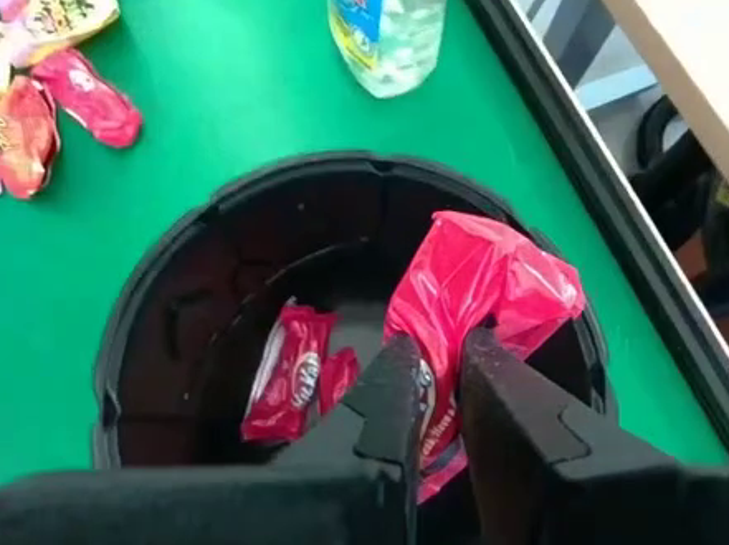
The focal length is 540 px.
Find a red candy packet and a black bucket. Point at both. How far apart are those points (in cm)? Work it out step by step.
Red candy packet: pixel (296, 342), depth ≈ 28.6 cm
Black bucket: pixel (308, 233), depth ≈ 25.1 cm
Gap in the image plane ≈ 5.7 cm
Depth gap = 28.6 − 25.1 = 3.5 cm
Straight-line distance = √(gap in the image plane² + depth gap²) = √(5.7² + 3.5²) = 6.7 cm
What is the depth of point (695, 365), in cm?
31.4
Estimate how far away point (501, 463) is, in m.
0.077
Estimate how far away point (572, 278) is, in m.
0.110
